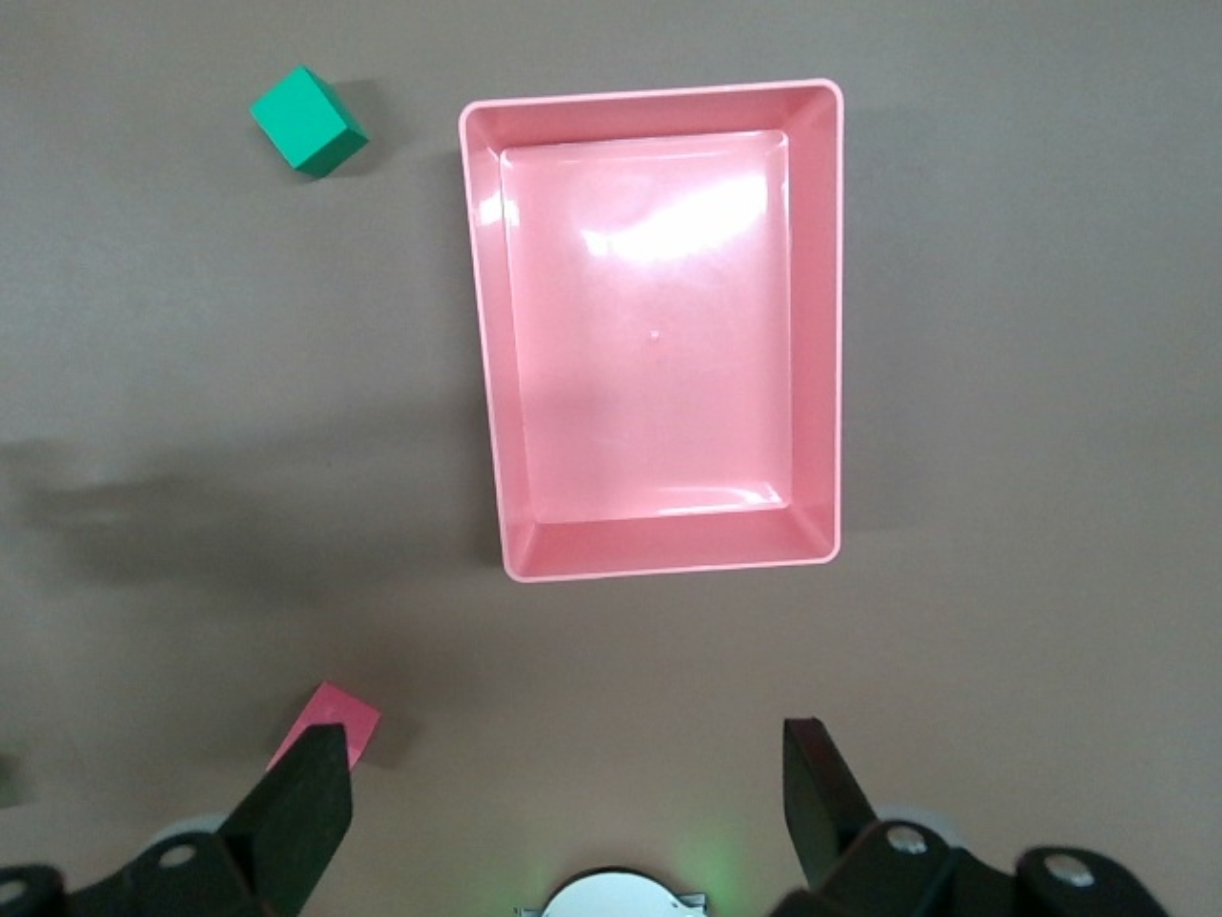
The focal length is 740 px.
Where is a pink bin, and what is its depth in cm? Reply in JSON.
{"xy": [650, 553], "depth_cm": 55.9}
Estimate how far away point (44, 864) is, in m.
0.704
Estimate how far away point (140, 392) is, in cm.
59.2
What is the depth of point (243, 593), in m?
0.637
